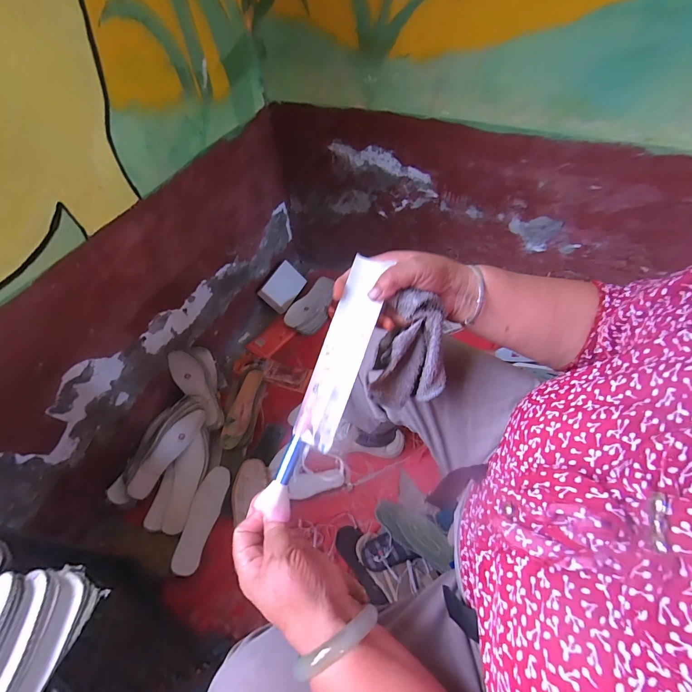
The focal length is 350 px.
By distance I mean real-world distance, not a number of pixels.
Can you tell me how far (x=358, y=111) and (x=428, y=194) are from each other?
10.22 inches

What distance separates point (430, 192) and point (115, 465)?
1013mm

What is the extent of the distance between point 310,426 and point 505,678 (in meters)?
0.218

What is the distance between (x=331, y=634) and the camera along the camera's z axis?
263 millimetres

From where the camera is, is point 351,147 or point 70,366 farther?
point 351,147

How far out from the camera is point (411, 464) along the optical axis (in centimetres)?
83.5

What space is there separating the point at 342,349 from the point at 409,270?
0.325 ft

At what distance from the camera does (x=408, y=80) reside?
0.741 meters

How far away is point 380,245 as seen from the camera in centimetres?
108.9

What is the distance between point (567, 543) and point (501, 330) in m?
0.214

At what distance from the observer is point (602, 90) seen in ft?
2.041

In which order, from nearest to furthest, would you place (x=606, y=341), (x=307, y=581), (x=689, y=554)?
1. (x=689, y=554)
2. (x=307, y=581)
3. (x=606, y=341)

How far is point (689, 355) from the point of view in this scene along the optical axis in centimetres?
22.0

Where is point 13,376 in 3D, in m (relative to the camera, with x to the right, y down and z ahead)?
(-0.525, 0.048, 0.557)

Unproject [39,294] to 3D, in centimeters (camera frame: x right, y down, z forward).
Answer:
(-48.7, -8.1, 56.0)

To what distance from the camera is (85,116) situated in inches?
21.94

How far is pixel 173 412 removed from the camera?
84.7 cm

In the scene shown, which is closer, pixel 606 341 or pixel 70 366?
pixel 606 341

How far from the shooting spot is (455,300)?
1.209ft

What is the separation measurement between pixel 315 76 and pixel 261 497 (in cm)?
94.1

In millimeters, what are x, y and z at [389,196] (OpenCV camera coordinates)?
(120, -409, 963)

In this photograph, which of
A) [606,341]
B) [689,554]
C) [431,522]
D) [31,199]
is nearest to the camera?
[689,554]
